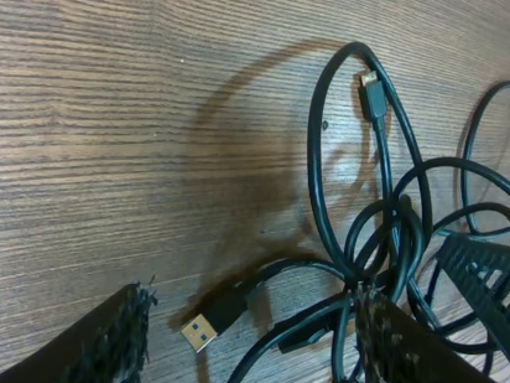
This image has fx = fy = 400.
Measured left/right from the fingertips, the knot at <381, 238> sits 2.8 inches to the right.
Horizontally, the USB plug at <204, 330> is offset from the gripper to the left.
Looking through the camera, the USB plug at <204, 330> is about 7.2 inches away.
The up/down move of the end effector in its own frame that lines it up with the USB plug at <204, 330> is 3.0 inches down.
